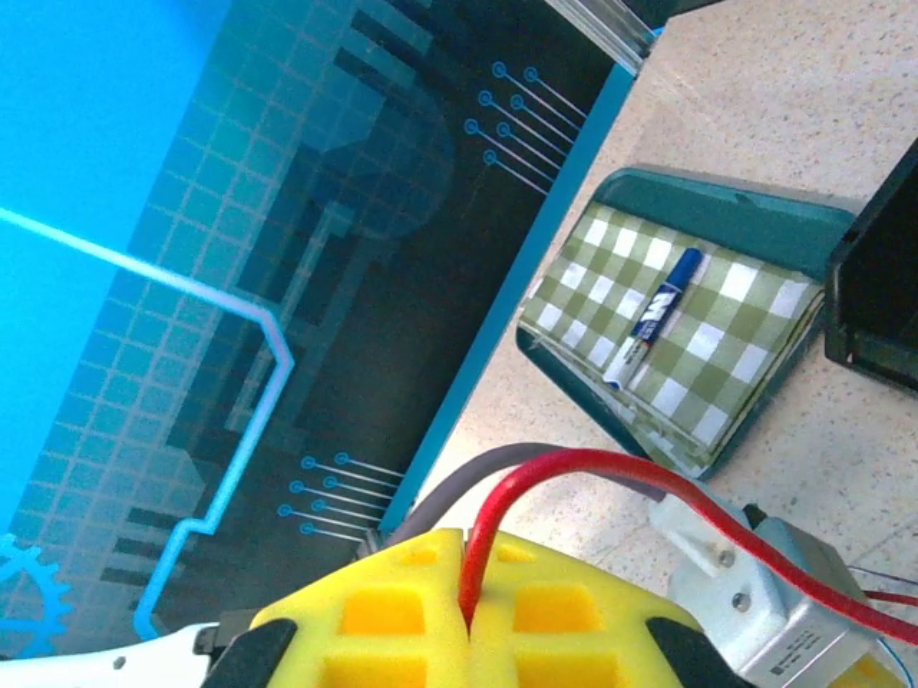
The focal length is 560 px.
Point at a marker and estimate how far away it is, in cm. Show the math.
Position in the image: (633, 351)
Opposite edges: (611, 385), (698, 250)
Size in the image = sqrt((698 - 611)**2 + (385 - 250)**2) = 161 px
True size ~ 12.9 cm
Distance from the camera = focal length * true size / size in the image = 560 * 12.9 / 161 = 44.9 cm
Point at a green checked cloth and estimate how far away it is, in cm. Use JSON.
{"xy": [743, 314], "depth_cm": 40.3}
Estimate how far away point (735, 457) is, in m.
0.378
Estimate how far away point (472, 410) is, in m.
0.676
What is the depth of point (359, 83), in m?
0.609
